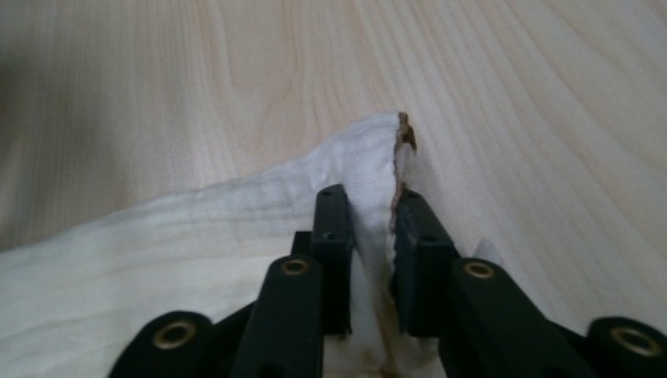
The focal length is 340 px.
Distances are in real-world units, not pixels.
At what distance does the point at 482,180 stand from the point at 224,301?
0.299ft

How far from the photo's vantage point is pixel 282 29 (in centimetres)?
15.1

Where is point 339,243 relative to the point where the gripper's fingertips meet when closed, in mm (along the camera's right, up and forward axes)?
(-8, -5, -42)

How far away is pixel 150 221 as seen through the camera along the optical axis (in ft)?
0.322

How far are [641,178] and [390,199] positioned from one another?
93 mm

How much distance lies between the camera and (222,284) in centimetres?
9.0

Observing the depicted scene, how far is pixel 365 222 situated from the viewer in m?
0.088

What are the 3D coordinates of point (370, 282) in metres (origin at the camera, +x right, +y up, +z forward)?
(0.009, -0.023, 0.085)

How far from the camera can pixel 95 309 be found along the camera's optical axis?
9.1 centimetres

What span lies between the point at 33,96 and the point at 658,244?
24.3 centimetres

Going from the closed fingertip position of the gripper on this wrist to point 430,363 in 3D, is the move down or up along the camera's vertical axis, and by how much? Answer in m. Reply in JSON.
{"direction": "down", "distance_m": 0.035}

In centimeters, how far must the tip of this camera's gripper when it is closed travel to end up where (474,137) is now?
5.1

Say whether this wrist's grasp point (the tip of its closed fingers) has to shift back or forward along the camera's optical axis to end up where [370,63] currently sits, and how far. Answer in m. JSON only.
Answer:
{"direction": "forward", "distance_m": 0.028}

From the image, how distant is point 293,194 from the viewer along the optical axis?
97 mm

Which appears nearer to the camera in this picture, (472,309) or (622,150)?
(472,309)

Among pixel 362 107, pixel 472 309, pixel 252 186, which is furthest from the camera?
pixel 362 107

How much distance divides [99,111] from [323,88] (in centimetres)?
9.4

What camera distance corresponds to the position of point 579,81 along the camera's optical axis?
13.0 cm

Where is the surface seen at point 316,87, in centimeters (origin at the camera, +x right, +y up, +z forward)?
(-0.6, 4.1, 13.8)

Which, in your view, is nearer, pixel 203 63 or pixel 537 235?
pixel 537 235

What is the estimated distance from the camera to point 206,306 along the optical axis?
0.089 metres

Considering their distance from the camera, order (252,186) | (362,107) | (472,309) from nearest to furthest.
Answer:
(472,309), (252,186), (362,107)

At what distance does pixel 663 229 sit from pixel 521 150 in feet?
0.157

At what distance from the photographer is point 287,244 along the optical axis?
93mm

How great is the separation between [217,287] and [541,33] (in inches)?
6.10

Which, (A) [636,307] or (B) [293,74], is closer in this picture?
(A) [636,307]

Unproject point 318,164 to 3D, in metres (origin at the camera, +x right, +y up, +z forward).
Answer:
(-0.004, 0.007, 0.104)
